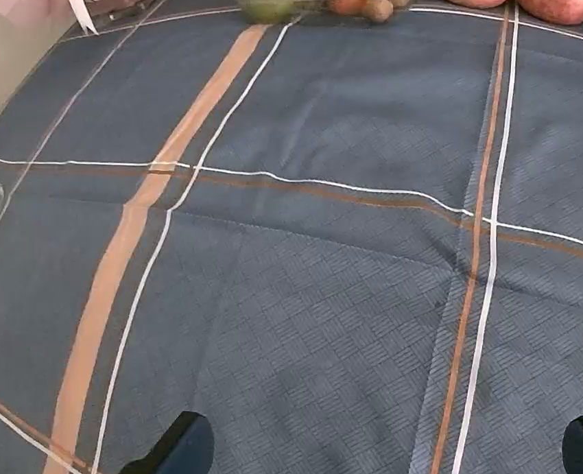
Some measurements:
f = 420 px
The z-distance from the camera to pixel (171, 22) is 43.5 cm.
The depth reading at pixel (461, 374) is 17.7 cm.
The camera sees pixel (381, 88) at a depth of 28.5 cm.
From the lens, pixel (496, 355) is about 17.7 cm away.
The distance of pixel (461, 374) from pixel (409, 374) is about 2.5 cm.
